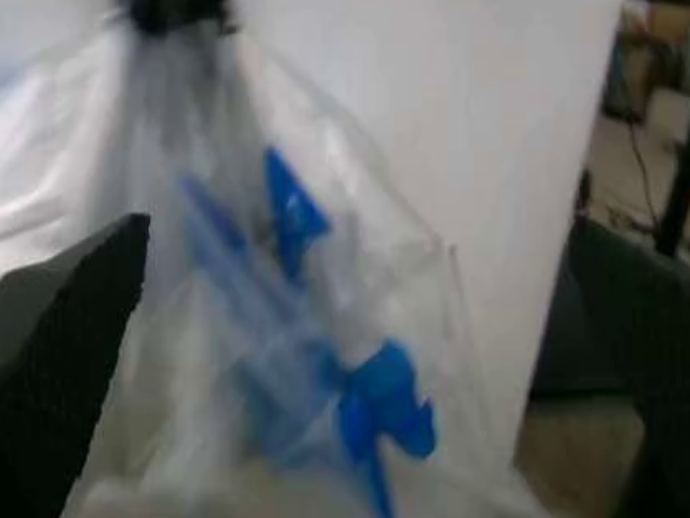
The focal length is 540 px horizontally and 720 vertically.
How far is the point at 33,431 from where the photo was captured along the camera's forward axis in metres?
0.079

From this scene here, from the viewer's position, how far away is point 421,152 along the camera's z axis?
47.5 cm

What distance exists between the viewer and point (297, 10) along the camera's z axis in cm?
35.9

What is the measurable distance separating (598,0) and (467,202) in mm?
212

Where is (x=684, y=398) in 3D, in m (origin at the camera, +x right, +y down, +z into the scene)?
(0.057, 0.018, 0.094)

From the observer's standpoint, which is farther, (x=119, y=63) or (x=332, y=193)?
(x=332, y=193)

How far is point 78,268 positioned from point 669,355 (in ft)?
0.340

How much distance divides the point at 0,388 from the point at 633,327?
10.8 cm

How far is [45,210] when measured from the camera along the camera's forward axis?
25.7 centimetres

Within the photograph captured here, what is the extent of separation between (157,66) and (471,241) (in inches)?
14.50

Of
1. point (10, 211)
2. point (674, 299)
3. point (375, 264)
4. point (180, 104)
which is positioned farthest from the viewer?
point (375, 264)

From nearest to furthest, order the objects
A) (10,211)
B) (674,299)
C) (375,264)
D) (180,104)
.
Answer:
(674,299) → (10,211) → (180,104) → (375,264)

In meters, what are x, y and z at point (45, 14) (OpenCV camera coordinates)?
(-0.158, -0.097, 0.271)

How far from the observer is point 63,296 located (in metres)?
0.086

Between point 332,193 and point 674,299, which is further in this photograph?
point 332,193

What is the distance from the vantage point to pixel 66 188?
262mm

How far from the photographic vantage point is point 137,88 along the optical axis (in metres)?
0.279

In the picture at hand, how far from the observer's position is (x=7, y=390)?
0.072 meters

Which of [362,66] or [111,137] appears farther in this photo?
[362,66]

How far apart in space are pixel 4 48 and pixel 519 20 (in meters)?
0.417

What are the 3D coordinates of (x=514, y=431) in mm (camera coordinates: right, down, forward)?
(235, 179, 769)

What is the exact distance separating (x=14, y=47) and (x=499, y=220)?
463 mm

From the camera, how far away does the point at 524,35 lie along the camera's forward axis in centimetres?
50.8
